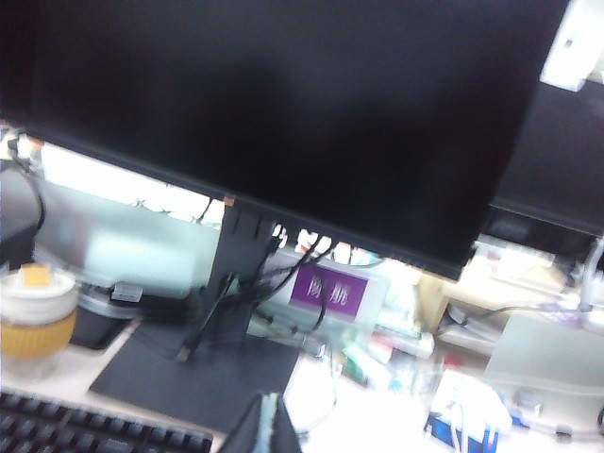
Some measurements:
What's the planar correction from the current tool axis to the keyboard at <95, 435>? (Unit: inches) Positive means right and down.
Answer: (-8, 12)
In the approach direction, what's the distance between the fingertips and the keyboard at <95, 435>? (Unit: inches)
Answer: 8
